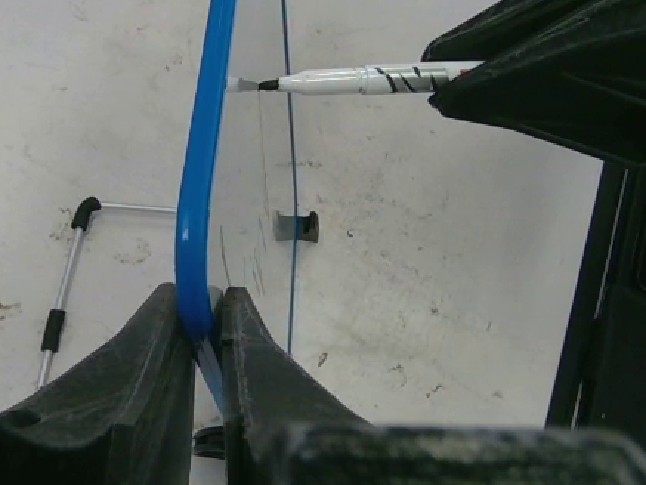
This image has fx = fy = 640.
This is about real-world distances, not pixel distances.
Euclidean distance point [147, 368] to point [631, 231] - 55.2 cm.
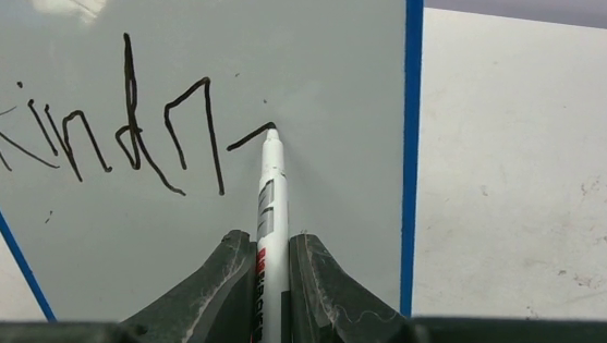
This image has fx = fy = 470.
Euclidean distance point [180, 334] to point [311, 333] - 2.2 cm.
